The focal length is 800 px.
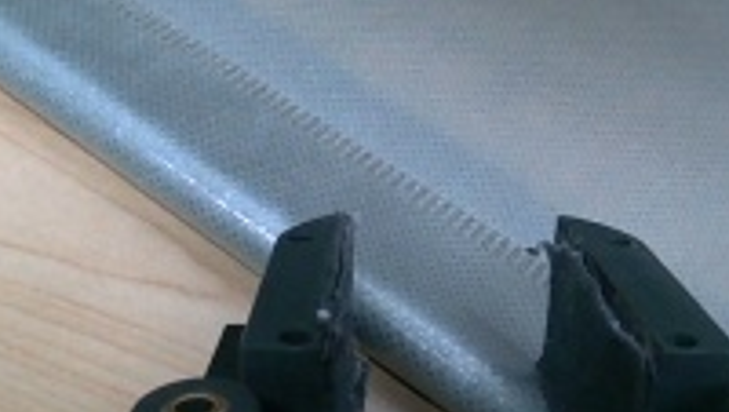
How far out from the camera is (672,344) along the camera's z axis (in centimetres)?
7.1

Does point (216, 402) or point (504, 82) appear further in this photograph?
point (504, 82)

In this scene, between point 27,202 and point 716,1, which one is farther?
point 716,1

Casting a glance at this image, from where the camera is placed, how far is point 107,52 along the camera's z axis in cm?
13.7

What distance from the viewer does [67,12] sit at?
143 millimetres

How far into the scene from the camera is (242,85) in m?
0.14

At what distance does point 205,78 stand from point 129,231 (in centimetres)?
3.1

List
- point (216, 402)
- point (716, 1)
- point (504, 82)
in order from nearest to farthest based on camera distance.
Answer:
point (216, 402), point (504, 82), point (716, 1)

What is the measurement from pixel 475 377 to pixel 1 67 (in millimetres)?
87

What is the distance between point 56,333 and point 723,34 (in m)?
0.14

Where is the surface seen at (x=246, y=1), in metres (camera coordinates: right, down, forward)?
(-0.023, -0.039, 0.156)

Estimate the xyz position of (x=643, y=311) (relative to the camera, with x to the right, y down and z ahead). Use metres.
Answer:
(0.028, 0.010, 0.077)

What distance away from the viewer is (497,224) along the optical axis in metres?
0.12

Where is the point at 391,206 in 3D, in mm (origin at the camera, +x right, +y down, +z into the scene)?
(4, 0, 121)

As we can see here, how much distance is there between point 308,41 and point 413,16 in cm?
2.3

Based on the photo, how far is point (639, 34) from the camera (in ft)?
0.52

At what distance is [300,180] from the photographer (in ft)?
0.40

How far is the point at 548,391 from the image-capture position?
9.5 cm

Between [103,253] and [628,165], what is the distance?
0.09 m

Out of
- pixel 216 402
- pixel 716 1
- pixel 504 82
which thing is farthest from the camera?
pixel 716 1

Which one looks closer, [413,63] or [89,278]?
[89,278]

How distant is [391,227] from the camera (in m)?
0.12

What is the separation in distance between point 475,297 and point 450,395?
1.9 cm
